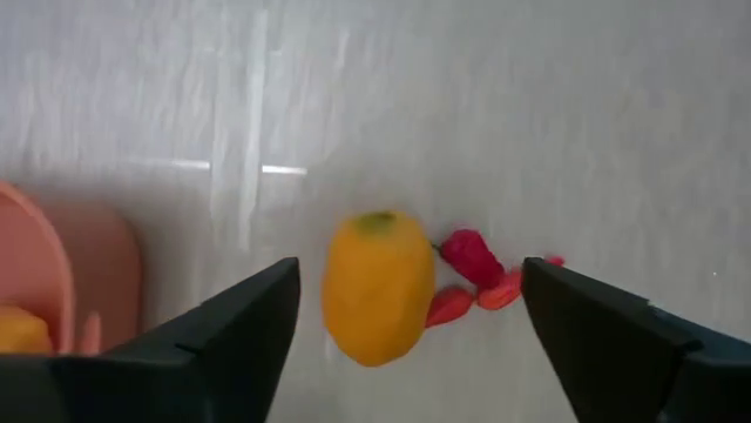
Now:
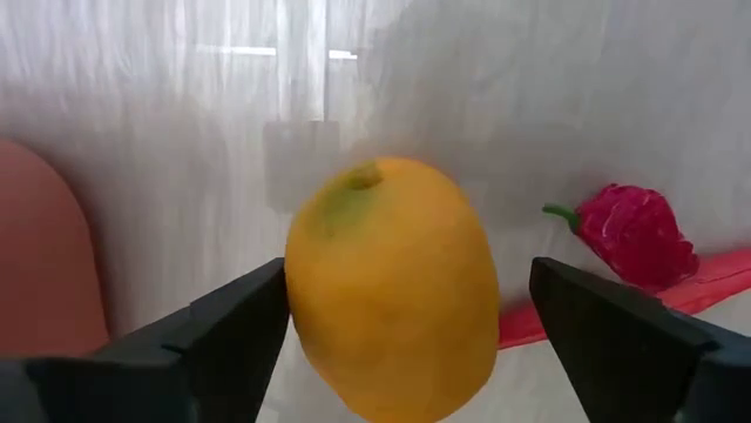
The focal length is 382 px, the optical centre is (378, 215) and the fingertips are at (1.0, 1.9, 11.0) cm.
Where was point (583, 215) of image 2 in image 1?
[446, 246]
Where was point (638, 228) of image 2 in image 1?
[471, 248]
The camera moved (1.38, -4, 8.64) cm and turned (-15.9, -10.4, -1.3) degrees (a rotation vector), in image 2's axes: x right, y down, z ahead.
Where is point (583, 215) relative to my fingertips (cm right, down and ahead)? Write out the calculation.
Match in image 1: (446, 246)
Lens distortion: small
Without the rotation = (446, 246) rotated by (15.9, 10.4, 1.3) degrees = (523, 140)
Disparity in y = 140 - 215 = -75 px
Pixels from centre = 140 - 215 = -75 px
Depth = (focal length * move down - pixels from centre * move ahead) / disparity = (382 * (-4) - (-75) * 8.64) / (-75) = (-1528 - (-648)) / (-75) = -880 / (-75) = 11.7 cm
Right of the camera = (x - centre x) * depth / focal length = (583 - 378) * 11.7 / 382 = 6.3 cm
Down from the camera = (y - centre y) * depth / focal length = (215 - 215) * 11.7 / 382 = 0.0 cm
Offset = (right, down, depth) - fingertips = (6.3, 0.0, 11.7) - (1.0, 1.9, 11.0) = (5.3, -1.9, 0.7) cm
Would the fingertips close on that exact spot? no
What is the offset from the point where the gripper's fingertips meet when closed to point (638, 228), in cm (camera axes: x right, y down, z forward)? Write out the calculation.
Match in image 1: (471, 248)
Lens distortion: small
Without the rotation = (471, 248) rotated by (15.9, 10.4, 1.3) degrees = (552, 143)
Disparity in x = 552 - 638 = -86 px
Pixels from centre = 552 - 378 = 174 px
Depth = (focal length * move right - pixels from centre * move ahead) / disparity = (382 * 1.38 - 174 * 8.64) / (-86) = (527.16 - 1503.36) / (-86) = -976.2 / (-86) = 11.4 cm
Right of the camera = (x - centre x) * depth / focal length = (638 - 378) * 11.4 / 382 = 7.8 cm
Down from the camera = (y - centre y) * depth / focal length = (228 - 215) * 11.4 / 382 = 0.4 cm
Offset = (right, down, depth) - fingertips = (7.8, 0.4, 11.4) - (1.0, 1.9, 11.0) = (6.8, -1.5, 0.4) cm
Would the fingertips close on that exact spot? no
